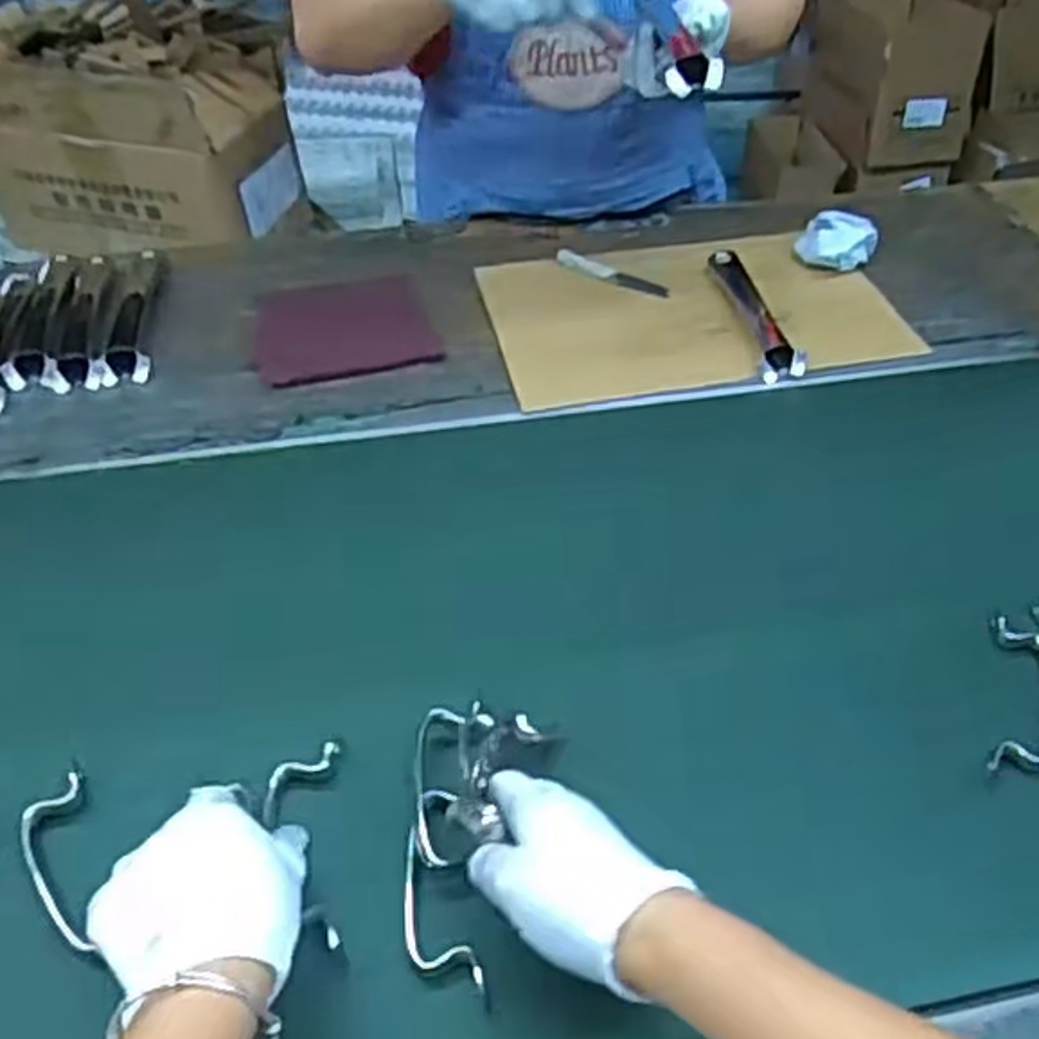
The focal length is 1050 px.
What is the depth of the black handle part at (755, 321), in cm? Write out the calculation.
Endpoints: (725, 249), (789, 379)
Physical size: about 13.2 cm
Size in the image = sqrt((789 - 725)^2 + (379 - 249)^2) = 145 px
Distance = focal length * physical size / size in the image = 1050 * 13.2 / 145 = 95.6 cm
